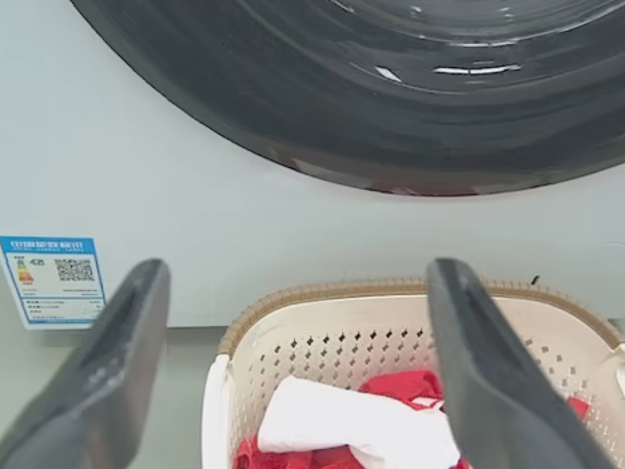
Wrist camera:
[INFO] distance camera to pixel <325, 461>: 17.5 inches
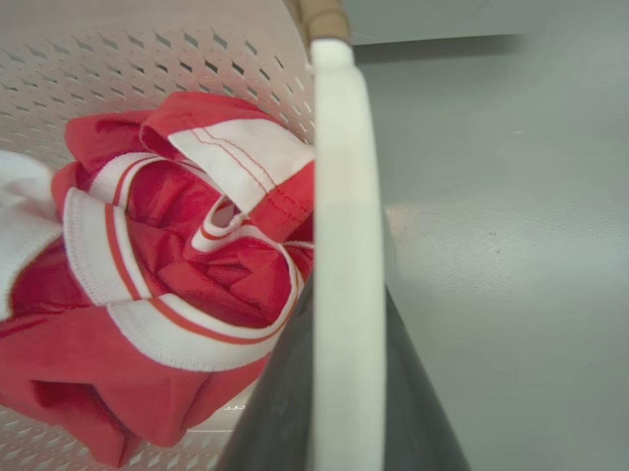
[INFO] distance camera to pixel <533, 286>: 7.8 inches
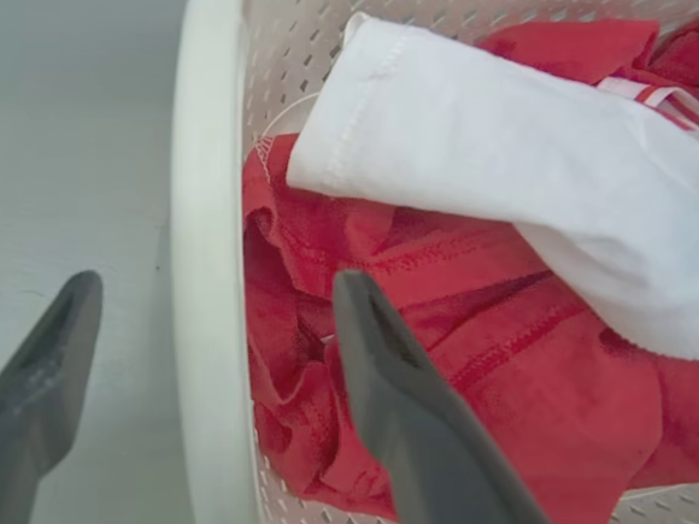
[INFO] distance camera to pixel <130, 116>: 10.5 inches
